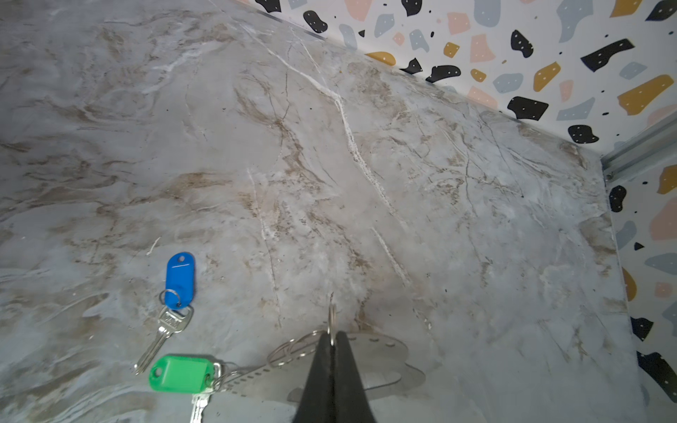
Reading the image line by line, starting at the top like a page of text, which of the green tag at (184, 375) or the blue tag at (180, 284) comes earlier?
the blue tag

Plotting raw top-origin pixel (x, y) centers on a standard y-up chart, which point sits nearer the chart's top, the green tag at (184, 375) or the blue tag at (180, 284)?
the green tag

